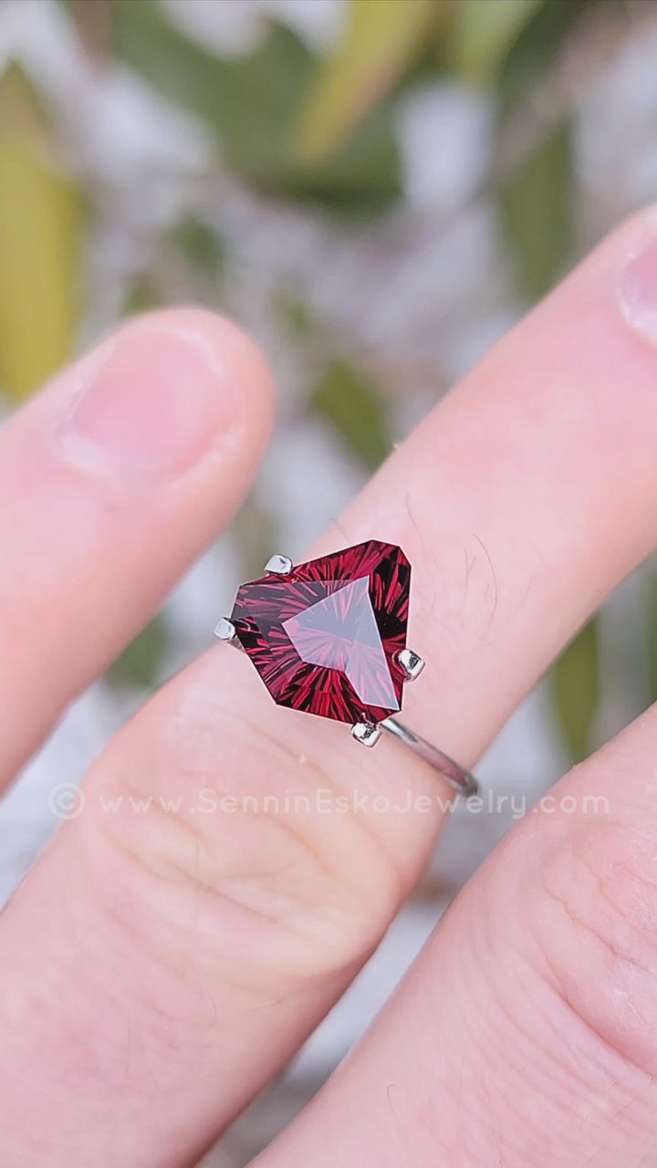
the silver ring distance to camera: 10 centimetres
